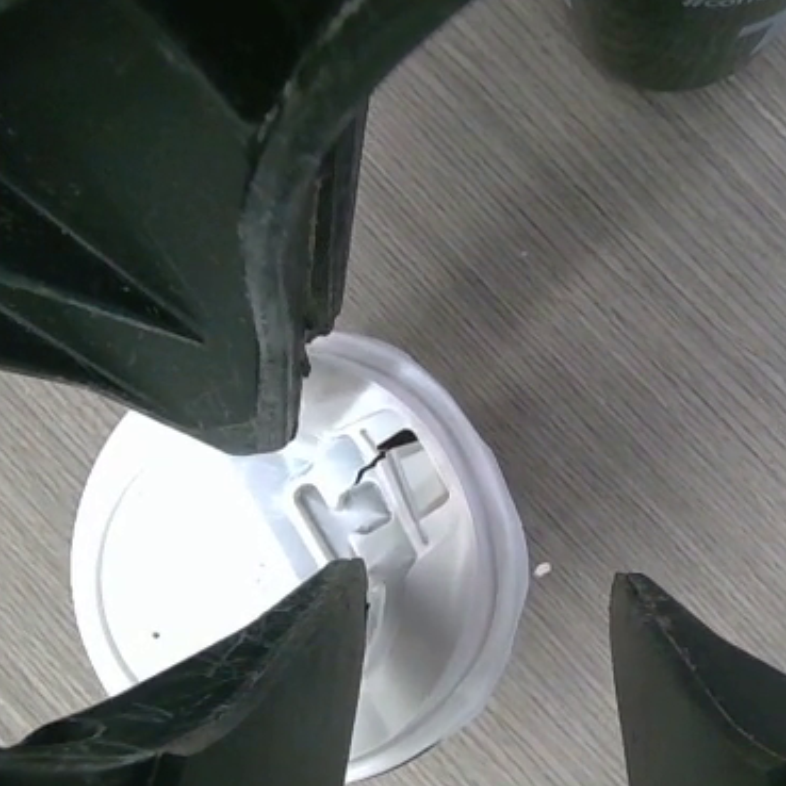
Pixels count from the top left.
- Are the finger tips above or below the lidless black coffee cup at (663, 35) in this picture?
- below
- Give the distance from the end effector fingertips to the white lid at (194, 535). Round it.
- 6 cm
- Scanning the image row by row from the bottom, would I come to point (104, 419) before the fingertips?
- no
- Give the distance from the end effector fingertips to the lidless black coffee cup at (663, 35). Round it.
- 14 cm
